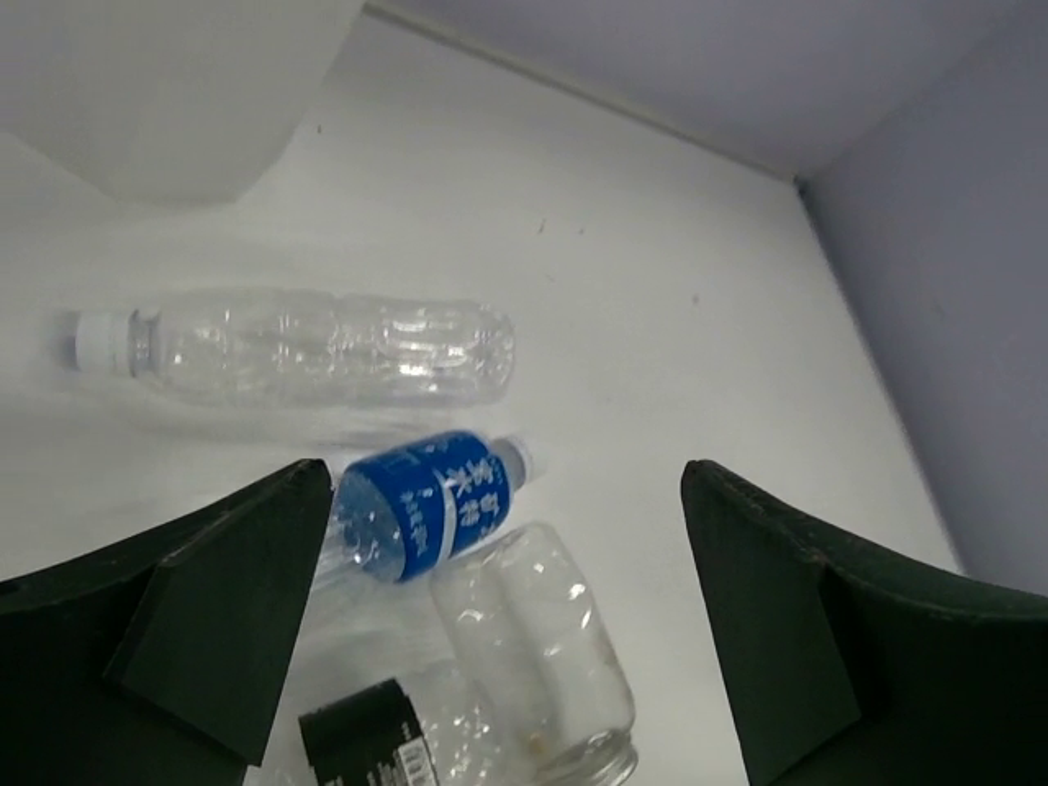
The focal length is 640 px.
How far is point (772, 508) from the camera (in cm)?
10.9
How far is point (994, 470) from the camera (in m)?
0.689
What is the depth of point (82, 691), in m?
0.069
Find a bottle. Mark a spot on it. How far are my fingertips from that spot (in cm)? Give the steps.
Where the fingertips would meet: at (503, 472), depth ≈ 14.9 cm
Bottle: at (220, 347), depth ≈ 33.8 cm
Forward = object depth - fingertip depth = 33.8 - 14.9 = 18.9 cm
Right of the fingertips ≈ -15.8 cm
Down from the fingertips ≈ -4.5 cm
Total distance = √(forward² + right² + down²) = √(18.9² + (-15.8)² + (-4.5)²) = 25.0 cm
